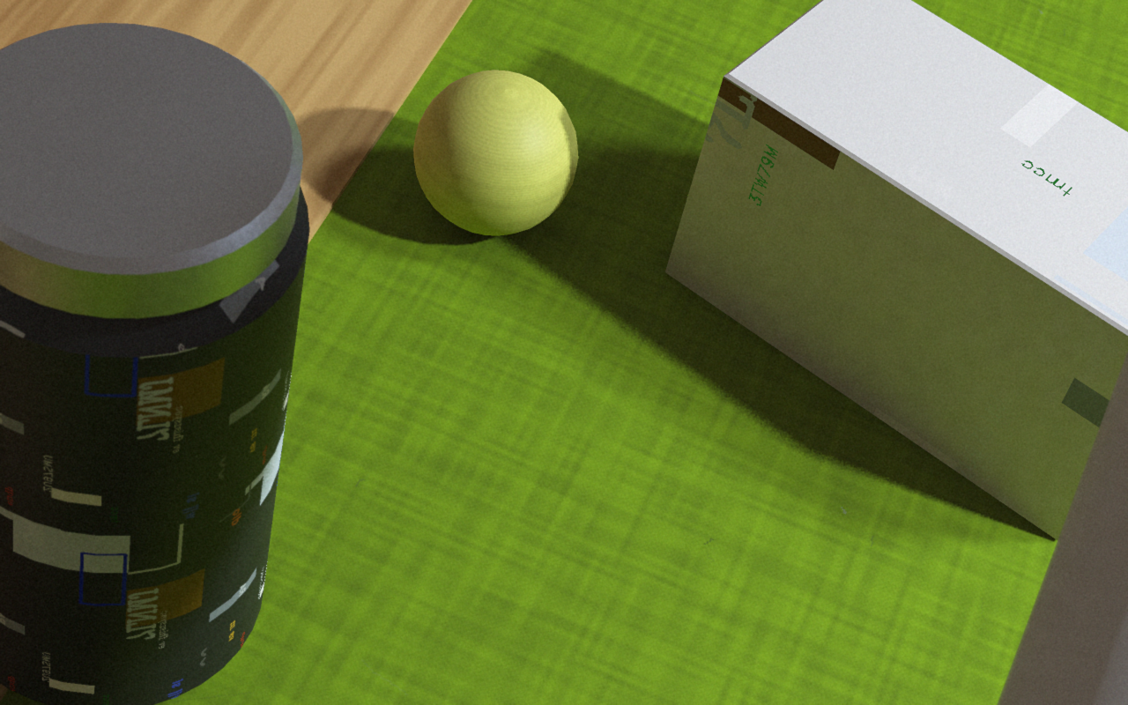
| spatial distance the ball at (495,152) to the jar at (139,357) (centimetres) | 19 |
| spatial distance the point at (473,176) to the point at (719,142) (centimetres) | 6 |
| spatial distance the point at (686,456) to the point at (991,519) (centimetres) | 8 |
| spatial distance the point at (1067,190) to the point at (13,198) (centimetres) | 27 |
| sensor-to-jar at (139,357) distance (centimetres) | 39 |
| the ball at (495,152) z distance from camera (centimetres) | 57 |
